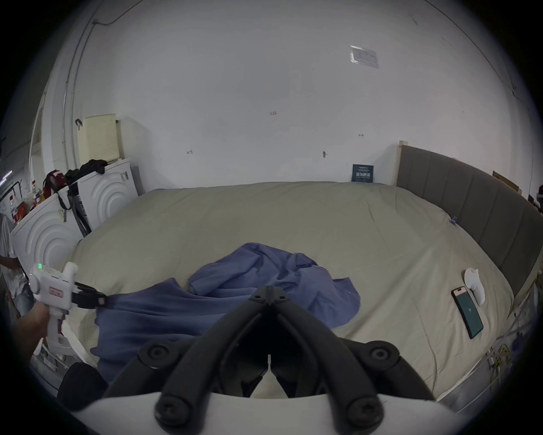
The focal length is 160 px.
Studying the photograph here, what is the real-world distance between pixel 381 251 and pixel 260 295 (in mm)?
454

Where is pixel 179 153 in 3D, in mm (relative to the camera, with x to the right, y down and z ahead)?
(-724, -504, 1063)

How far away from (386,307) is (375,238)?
256 mm

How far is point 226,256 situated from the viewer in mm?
419

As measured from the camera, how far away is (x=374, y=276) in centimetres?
32.5

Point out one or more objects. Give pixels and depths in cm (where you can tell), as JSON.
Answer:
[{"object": "grey headboard", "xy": [471, 191]}, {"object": "shirt", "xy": [250, 283], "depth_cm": 33.1}, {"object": "dark phone", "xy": [467, 312]}]

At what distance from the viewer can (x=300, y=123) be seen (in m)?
0.93

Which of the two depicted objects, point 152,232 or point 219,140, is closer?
point 152,232

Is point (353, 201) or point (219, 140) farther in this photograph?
point (219, 140)

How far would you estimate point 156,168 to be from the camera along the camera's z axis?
1.13m

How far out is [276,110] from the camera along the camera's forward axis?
90.3cm

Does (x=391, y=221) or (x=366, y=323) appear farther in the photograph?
(x=391, y=221)

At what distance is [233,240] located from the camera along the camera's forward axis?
0.49 m

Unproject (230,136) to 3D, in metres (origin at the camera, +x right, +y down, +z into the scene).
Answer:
(-0.283, -0.559, 0.999)

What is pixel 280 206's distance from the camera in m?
0.70

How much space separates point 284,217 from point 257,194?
30.0 centimetres

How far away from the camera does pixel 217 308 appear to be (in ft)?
0.89

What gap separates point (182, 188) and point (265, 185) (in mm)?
651
